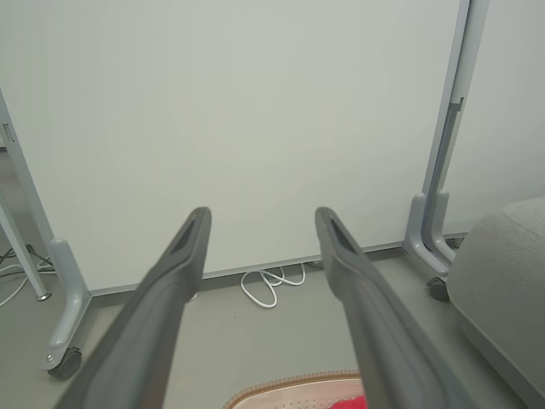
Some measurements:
What's the length of the vector from the spot at pixel (x=234, y=112) to the spot at pixel (x=222, y=57)? Answer in inches. No need to be exact.

Roughly 4 inches in a straight line.

From the camera's point of view, which is nearer: the spot at pixel (x=222, y=57) or the spot at pixel (x=73, y=231)?

It looks like the spot at pixel (x=222, y=57) is nearer.

I wonder if the spot at pixel (x=218, y=145) is further away from the camera than the spot at pixel (x=419, y=142). Return a boolean.

False

Work out how far the spot at pixel (x=234, y=112) is from the camera's viewpoint. Answer in inches. No need to be exact.

About 23 inches.

At what distance from the camera does the spot at pixel (x=426, y=74) appear? Answer in inches. No need to be exact.

It's roughly 25 inches from the lens.

Compute the depth of the spot at pixel (x=64, y=176) in camera coordinates. Answer in inches. No need to be exact.

It's roughly 23 inches from the lens.

